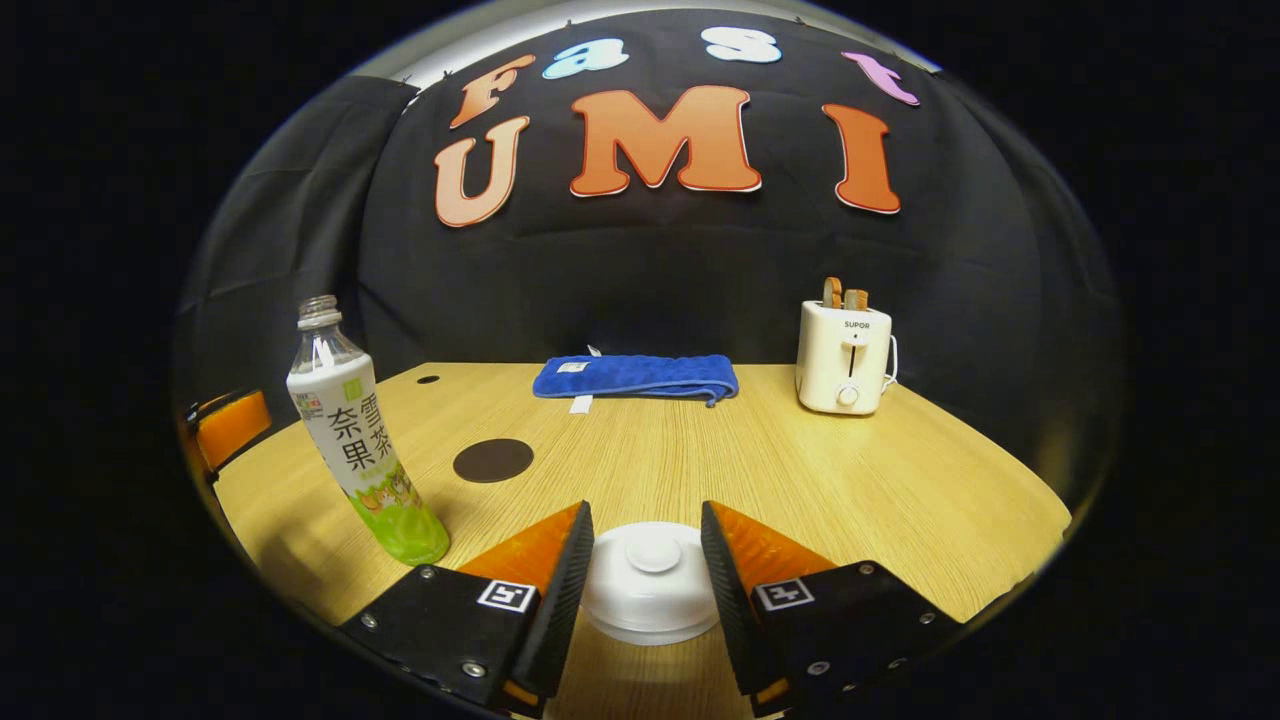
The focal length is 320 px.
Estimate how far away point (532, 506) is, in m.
0.261
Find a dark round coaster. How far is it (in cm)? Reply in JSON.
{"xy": [491, 461], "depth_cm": 33.4}
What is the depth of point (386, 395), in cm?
54.7
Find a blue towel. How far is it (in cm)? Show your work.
Position in the image: (575, 376)
Edges: (534, 381), (736, 381)
Apparent size = 736 - 534 = 202 px
Actual size ≈ 38.5 cm
Depth = focal length · actual size / apparent size = 320 · 38.5 / 202 = 61.0 cm
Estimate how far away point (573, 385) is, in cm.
58.1
